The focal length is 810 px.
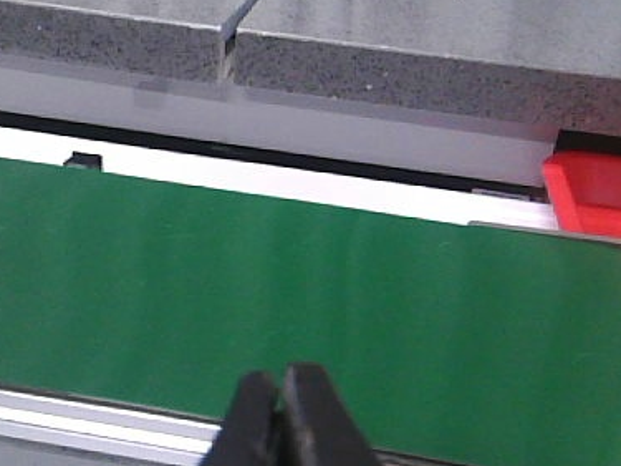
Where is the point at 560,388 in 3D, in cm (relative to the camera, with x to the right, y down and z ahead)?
(8.6, 5.3, 28.8)

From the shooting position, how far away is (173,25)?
51.6 centimetres

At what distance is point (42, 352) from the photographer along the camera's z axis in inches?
10.83

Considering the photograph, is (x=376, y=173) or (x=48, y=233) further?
(x=376, y=173)

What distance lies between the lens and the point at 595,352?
30.8cm

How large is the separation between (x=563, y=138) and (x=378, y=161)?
122mm

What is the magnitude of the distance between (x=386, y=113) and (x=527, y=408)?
0.302 metres

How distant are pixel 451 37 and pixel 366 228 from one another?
22.6cm

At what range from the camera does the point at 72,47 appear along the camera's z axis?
0.534 m

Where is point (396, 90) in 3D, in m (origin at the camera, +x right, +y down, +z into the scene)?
(0.055, -0.091, 0.521)

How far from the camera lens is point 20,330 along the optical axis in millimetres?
283

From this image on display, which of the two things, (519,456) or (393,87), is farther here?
(393,87)

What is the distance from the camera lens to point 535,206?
55.0 centimetres

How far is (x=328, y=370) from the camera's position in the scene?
0.282m

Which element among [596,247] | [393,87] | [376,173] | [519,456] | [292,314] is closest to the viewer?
[519,456]

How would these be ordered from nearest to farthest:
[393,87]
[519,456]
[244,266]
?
1. [519,456]
2. [244,266]
3. [393,87]

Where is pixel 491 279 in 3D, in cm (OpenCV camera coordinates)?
(7.4, 1.9, 34.2)

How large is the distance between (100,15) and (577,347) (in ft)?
1.197

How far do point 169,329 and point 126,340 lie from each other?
0.053 ft

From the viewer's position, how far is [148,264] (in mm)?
326

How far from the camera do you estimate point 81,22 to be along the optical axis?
52.4cm

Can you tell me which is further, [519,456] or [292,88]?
[292,88]

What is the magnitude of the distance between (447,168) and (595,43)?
128mm
